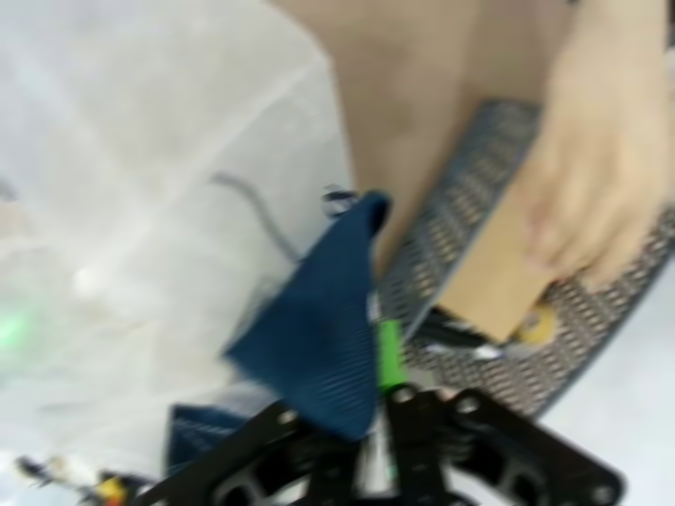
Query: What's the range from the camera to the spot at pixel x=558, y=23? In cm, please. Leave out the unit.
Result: 27.9
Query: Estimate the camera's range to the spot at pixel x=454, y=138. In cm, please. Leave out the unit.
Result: 34.2
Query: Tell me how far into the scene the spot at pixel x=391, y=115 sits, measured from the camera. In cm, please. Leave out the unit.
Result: 33.0
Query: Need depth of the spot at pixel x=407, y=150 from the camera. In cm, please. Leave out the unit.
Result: 34.7
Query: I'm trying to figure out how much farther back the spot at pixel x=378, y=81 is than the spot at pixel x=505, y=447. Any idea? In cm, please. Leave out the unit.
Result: 23.5
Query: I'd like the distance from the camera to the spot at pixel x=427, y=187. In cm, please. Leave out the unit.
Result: 36.6
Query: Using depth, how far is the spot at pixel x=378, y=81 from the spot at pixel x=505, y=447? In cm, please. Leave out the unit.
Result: 31.3
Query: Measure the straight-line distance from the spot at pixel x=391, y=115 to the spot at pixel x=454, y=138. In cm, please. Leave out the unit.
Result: 6.5
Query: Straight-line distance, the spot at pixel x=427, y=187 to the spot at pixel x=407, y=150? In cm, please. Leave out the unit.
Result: 4.4
